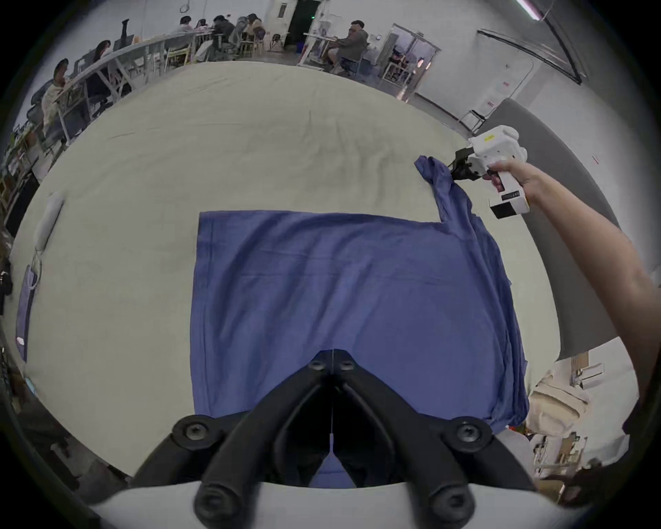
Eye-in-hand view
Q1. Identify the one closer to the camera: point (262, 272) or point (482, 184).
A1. point (262, 272)

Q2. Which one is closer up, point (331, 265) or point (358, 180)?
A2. point (331, 265)

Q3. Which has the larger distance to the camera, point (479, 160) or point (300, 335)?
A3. point (479, 160)

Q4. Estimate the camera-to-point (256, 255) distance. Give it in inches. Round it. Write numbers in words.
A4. eight inches

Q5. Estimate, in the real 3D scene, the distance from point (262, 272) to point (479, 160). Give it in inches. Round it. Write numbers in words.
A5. nineteen inches

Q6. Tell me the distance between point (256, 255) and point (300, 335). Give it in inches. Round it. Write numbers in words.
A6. four inches

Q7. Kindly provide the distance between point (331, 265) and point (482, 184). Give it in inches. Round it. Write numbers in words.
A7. thirty inches

